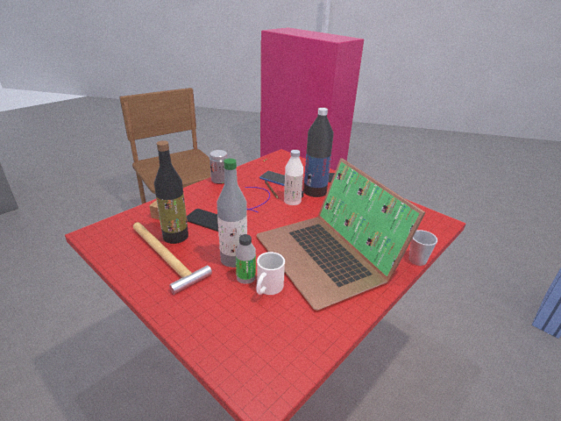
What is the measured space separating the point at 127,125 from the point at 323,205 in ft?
4.705

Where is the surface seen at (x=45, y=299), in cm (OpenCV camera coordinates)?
(-120.3, 45.5, 191.0)

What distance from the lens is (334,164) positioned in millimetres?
2579

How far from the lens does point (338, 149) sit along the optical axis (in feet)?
8.347

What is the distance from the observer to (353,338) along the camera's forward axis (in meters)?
0.835

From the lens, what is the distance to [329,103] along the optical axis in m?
2.284

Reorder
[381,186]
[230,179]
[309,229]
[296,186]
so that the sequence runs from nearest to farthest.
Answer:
1. [230,179]
2. [381,186]
3. [309,229]
4. [296,186]

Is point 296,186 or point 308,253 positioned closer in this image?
point 308,253

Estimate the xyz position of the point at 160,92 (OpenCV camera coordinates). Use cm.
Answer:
(-68.7, -67.7, 214.3)

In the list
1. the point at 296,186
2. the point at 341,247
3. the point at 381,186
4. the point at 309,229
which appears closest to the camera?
the point at 381,186

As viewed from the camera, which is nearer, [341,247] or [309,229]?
[341,247]

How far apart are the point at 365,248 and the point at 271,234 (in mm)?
282

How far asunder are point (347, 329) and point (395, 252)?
0.797 feet

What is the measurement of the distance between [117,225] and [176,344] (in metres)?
0.520

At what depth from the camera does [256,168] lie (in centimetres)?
154.1

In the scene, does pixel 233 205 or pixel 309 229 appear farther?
pixel 309 229

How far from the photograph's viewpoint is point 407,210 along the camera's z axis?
3.084 ft

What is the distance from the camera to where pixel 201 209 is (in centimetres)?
125.1

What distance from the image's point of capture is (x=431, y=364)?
1667 millimetres

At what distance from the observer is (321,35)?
7.596 feet

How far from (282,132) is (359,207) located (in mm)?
1676

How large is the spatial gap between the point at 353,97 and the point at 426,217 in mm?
1379

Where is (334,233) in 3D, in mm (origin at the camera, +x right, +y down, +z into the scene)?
(166, 72, 1152)
